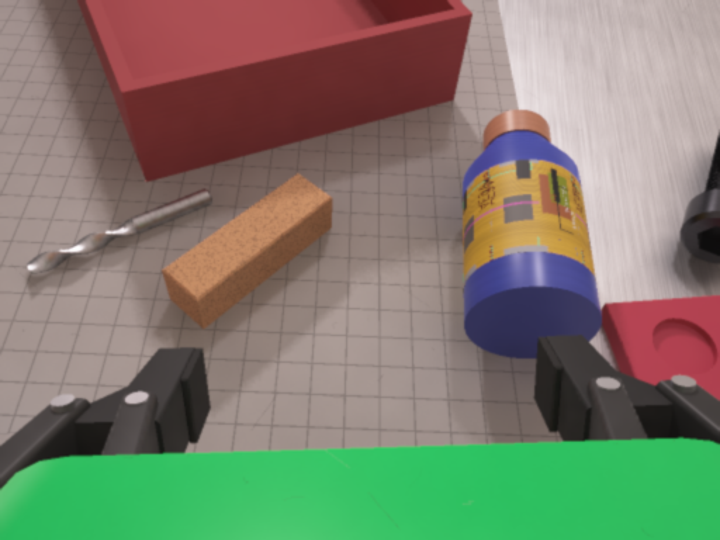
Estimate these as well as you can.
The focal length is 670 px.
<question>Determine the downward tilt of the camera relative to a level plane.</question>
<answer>53°</answer>
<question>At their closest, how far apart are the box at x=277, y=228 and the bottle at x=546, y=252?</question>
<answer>2.2 in</answer>
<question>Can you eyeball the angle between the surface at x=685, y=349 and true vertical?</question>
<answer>90°</answer>
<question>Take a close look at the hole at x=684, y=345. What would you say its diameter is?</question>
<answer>1.0 in</answer>
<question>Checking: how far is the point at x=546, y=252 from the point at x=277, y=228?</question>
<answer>4.1 in</answer>
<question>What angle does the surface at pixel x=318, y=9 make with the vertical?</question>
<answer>90°</answer>
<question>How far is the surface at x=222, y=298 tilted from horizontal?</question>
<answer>90°</answer>
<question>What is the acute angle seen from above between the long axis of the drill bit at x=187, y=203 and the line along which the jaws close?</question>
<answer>32°</answer>
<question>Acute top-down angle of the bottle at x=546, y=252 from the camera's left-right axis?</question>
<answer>85°</answer>
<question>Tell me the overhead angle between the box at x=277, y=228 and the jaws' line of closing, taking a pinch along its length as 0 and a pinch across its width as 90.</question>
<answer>47°</answer>
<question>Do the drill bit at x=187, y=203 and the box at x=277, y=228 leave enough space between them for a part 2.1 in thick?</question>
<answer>No</answer>
